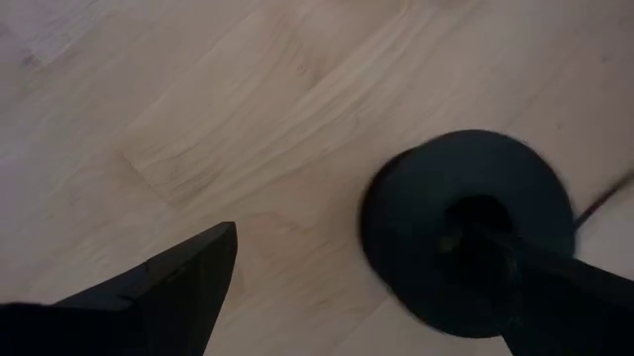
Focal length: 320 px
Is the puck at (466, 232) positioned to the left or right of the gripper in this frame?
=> right
